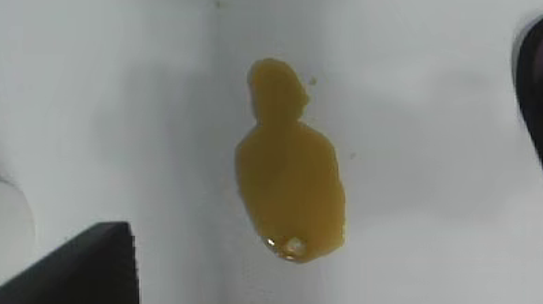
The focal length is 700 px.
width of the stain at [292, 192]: 44 millimetres
